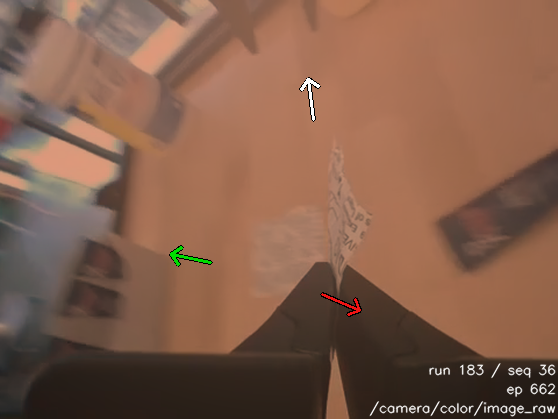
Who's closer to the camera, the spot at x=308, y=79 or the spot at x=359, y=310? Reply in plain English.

Closer: the spot at x=359, y=310

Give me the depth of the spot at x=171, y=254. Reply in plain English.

51.5 cm, roughly.

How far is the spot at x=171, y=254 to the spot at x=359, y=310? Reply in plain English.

About 47.0 cm.

